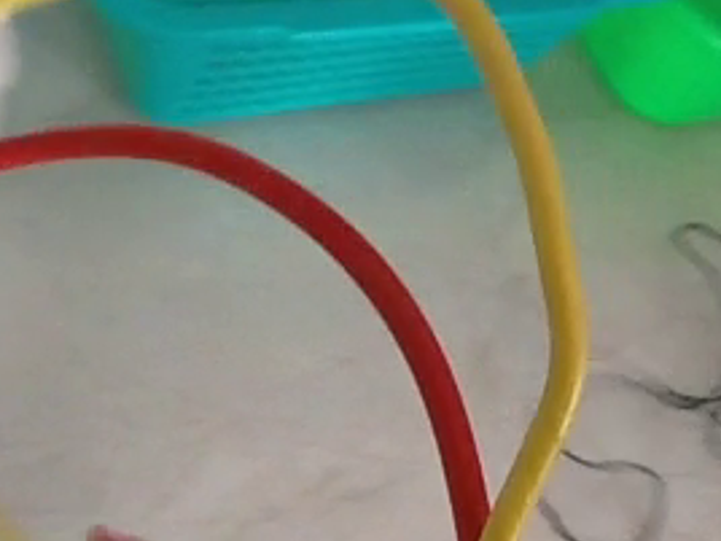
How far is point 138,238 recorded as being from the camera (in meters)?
0.427

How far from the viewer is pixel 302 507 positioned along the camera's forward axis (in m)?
0.391

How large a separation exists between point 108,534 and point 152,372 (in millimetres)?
61

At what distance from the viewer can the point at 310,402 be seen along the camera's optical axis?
413 mm

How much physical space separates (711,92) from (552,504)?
0.728ft

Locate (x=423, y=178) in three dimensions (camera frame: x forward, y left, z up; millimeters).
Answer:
(486, -30, 42)

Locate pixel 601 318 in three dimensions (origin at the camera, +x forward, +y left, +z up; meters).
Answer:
(0.477, -0.111, -0.022)

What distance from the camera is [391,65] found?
44.8cm

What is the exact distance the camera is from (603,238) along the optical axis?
503mm

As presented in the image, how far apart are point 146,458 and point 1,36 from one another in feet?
0.496

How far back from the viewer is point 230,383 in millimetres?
407

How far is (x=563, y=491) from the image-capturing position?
0.426 metres

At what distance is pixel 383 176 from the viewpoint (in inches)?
18.88

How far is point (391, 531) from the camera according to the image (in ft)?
1.299

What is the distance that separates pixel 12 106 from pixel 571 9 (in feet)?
0.746

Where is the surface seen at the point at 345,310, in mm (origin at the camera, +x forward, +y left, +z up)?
(439, 5, -16)

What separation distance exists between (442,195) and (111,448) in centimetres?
18.8
